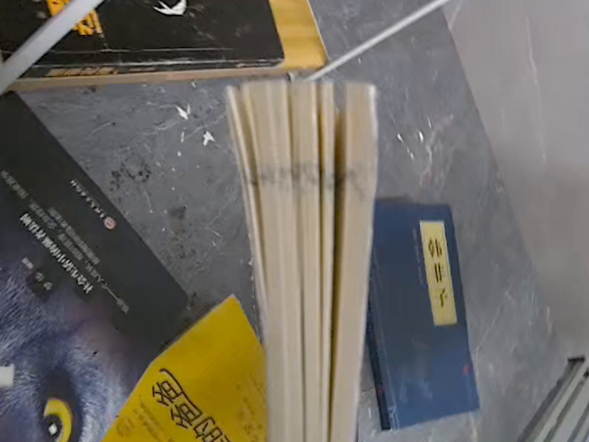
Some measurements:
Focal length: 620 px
Operator: Checking: how far is the spot at pixel x=416, y=374 from my camera right now?
Robot: Approx. 53.5cm.
Operator: So how far away from us is the spot at pixel x=131, y=345 in this picture?
Robot: Approx. 32.4cm.
Operator: Is the spot at pixel x=29, y=12 less than 20cm out from the lens? (yes/no)
Robot: No.
